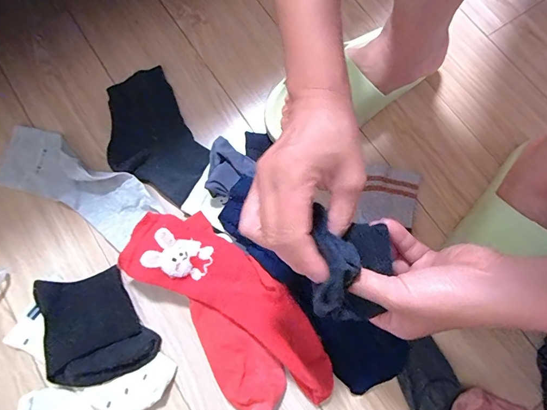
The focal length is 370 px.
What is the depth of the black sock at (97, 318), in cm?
42.3
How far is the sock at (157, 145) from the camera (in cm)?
49.3
